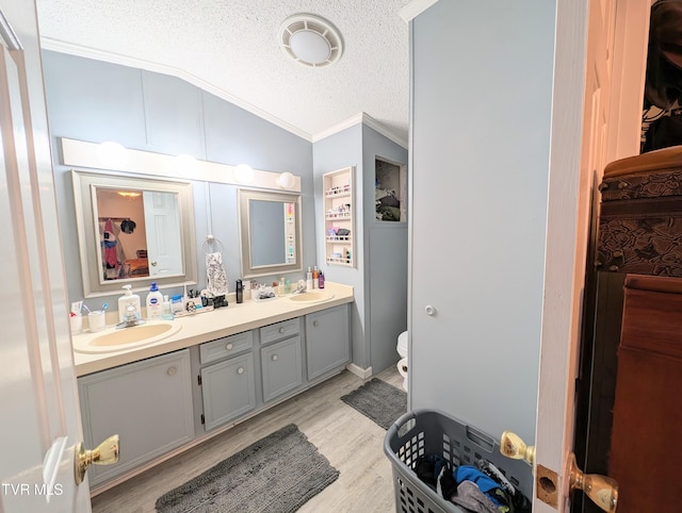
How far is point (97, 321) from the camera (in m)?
1.577
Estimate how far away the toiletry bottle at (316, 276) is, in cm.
268.9
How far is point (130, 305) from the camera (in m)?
1.691
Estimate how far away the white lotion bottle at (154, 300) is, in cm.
177.3
